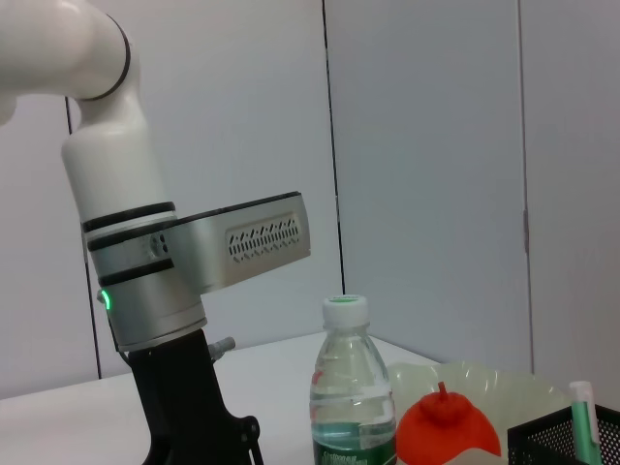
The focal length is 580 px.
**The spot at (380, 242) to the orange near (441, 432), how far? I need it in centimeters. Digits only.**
45.0

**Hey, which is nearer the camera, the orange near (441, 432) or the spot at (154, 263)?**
spot at (154, 263)

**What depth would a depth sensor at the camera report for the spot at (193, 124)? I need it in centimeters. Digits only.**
88.3

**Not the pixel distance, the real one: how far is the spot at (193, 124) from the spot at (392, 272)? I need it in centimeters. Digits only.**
37.4

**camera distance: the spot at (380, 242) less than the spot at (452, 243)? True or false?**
False.

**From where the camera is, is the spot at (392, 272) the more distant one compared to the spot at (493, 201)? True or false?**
True.

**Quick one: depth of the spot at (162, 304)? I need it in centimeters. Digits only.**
35.8

